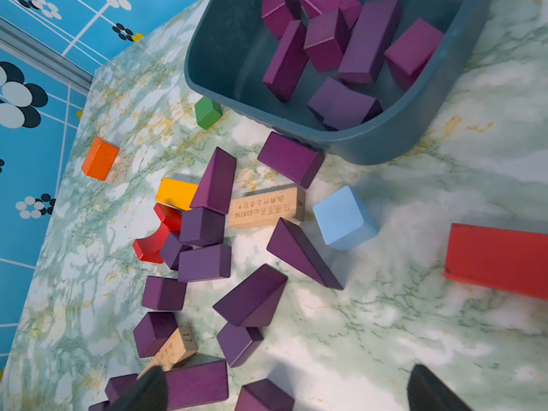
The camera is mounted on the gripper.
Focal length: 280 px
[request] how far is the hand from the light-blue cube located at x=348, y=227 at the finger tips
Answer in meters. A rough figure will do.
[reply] 0.11 meters
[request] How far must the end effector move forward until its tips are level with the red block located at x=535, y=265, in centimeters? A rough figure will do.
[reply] 5 centimeters
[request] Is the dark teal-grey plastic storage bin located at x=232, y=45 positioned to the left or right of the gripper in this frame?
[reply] Left
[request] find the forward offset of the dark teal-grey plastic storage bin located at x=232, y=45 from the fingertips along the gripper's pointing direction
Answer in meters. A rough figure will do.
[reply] 0.29 meters
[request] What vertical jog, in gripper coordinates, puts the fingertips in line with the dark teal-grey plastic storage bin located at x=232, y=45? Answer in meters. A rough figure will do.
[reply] Up: 0.12 meters
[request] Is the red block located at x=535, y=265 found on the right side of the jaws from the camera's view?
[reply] Yes
